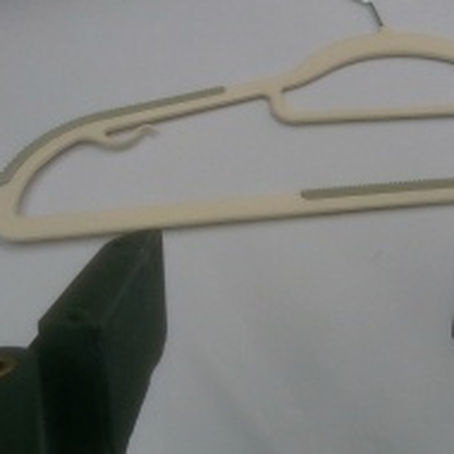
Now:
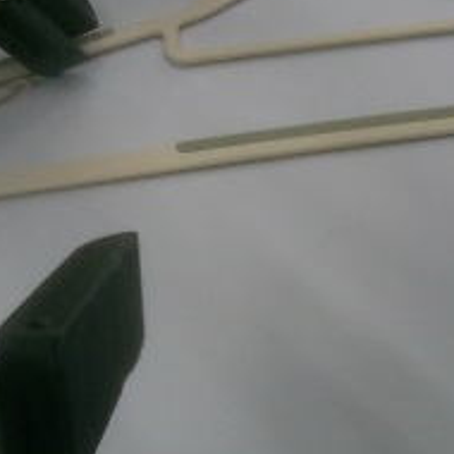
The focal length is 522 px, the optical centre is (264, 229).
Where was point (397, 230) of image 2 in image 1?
[437, 260]
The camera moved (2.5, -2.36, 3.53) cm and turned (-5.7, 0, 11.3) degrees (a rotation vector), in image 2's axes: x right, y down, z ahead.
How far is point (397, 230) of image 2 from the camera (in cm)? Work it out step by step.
Same point in image 1: (437, 260)
Lens distortion: small
Corrected for the turn = (437, 260) rotated by (5.7, 0, -11.3) degrees = (435, 174)
Shift in y = 174 - 230 = -56 px
Pixels from centre = 174 - 229 = -55 px
Depth = (focal length × move down - pixels from centre × move ahead) / shift = (522 × (-2.36) - (-55) × 3.53) / (-56) = (-1231.92 - (-194.15)) / (-56) = -1037.77 / (-56) = 18.5 cm
